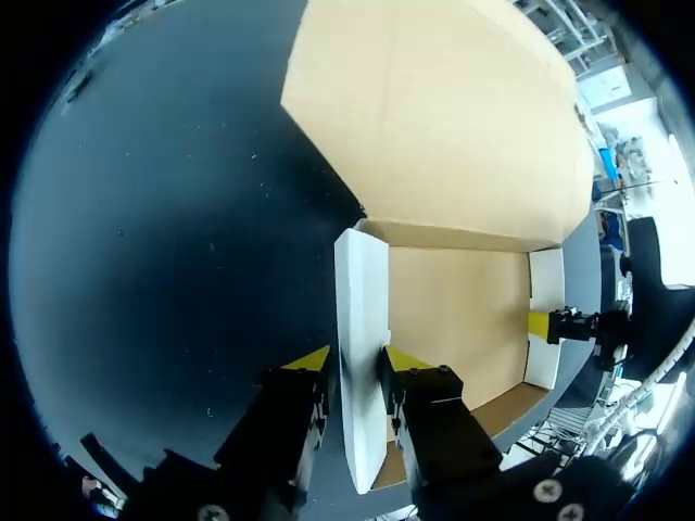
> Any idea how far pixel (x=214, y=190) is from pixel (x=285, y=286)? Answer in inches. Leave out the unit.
2.7
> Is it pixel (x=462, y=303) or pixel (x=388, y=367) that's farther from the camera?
pixel (x=462, y=303)
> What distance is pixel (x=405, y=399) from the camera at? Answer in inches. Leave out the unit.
2.7
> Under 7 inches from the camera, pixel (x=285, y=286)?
yes
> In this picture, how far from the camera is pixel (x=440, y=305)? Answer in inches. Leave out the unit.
5.7
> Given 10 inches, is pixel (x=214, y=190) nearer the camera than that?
yes
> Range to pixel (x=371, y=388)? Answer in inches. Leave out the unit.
4.1
